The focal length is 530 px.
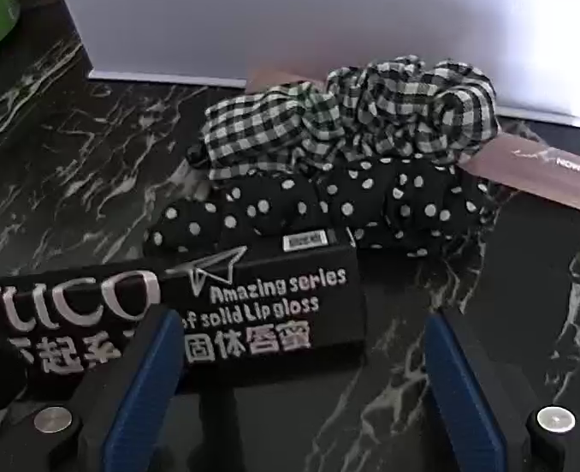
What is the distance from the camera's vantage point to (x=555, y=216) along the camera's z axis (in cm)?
15.2

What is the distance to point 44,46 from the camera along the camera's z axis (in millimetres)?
247

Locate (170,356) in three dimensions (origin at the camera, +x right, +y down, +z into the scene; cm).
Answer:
(-2.6, 2.7, 11.1)

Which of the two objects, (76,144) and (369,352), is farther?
(76,144)

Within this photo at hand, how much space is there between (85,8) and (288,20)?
8.7cm

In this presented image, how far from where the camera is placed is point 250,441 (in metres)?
0.128

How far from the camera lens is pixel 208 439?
0.130 meters

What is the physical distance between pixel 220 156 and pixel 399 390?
0.087m

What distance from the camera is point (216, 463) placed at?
0.126 meters

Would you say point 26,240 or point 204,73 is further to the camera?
point 204,73

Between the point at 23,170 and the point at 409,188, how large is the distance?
15.3cm

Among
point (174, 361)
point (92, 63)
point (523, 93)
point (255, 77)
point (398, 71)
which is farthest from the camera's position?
point (92, 63)

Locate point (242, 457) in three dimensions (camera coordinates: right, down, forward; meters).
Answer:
(-0.012, 0.057, 0.126)

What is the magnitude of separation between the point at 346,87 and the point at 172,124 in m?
0.081

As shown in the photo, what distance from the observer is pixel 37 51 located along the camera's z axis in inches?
9.67

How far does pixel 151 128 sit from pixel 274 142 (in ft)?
0.216

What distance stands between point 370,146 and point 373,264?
0.034 meters

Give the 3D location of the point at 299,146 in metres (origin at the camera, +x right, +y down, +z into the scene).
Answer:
(0.003, -0.027, 0.156)

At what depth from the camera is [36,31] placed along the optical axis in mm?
259

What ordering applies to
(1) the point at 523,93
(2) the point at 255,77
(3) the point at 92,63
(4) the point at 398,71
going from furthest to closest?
(3) the point at 92,63
(2) the point at 255,77
(1) the point at 523,93
(4) the point at 398,71

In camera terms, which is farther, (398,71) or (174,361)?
(398,71)

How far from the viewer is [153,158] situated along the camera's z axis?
18.8 cm

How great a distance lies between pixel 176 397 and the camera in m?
0.137
